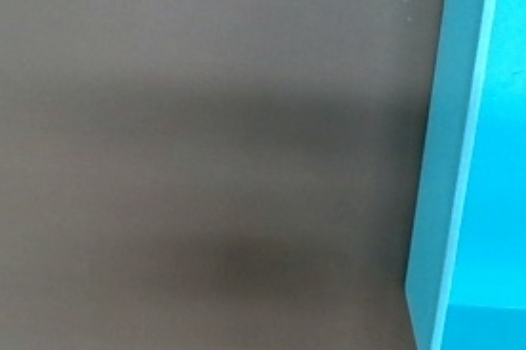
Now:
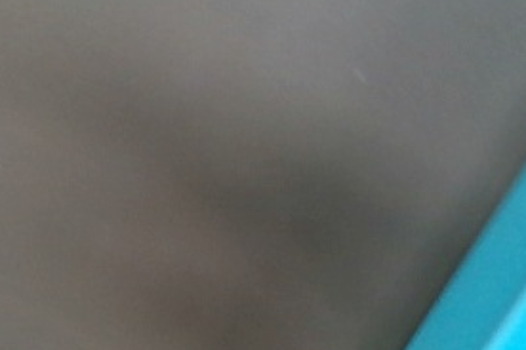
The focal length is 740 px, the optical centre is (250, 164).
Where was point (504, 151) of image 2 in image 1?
out of view
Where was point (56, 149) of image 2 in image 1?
[1, 182]
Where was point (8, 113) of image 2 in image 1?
out of view
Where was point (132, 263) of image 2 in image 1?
[120, 257]
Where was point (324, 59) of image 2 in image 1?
out of view
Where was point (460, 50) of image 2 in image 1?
out of view
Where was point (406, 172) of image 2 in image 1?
[332, 57]
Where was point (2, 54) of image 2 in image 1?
out of view
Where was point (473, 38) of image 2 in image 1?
out of view
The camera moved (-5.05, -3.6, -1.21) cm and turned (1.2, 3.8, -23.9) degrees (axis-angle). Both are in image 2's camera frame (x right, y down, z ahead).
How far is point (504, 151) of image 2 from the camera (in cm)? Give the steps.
In image 1: out of view, so can't triangulate
Estimated depth ≈ 40.3 cm
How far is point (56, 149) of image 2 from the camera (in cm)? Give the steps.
In image 1: (1, 182)
Lens distortion: small
With the camera's turn undone = (1, 182) rotated by (-1.2, -3.8, 23.9) degrees = (-42, 83)
Shift in x = -42 - 56 = -98 px
Pixels from centre = -42 - 250 = -292 px
Depth = (focal length * move right - pixels from centre * move ahead) / shift = (740 * (-5.05) - (-292) * (-1.21)) / (-98) = (-3737 - 353.32) / (-98) = -4090.32 / (-98) = 41.7 cm
